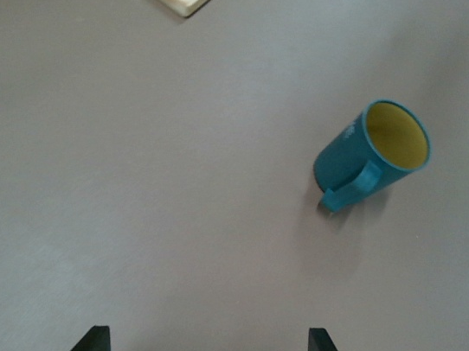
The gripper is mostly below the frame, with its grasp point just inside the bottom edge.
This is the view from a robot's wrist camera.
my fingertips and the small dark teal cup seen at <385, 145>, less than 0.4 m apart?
yes

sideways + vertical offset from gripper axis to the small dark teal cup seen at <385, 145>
0.179 m to the right / 0.112 m up

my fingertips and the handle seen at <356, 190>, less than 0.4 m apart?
yes

